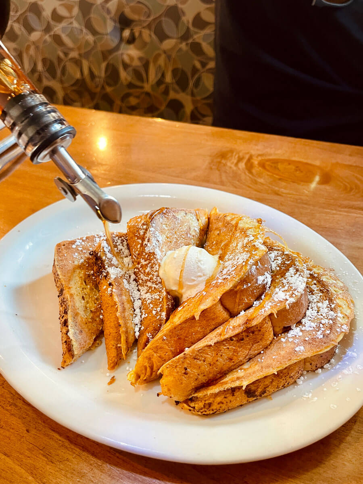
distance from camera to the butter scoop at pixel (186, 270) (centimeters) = 40
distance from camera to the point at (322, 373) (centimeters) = 37
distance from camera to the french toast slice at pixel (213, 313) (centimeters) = 37
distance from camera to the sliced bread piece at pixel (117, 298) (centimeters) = 41
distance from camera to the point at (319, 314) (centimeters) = 39
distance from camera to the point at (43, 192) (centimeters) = 55
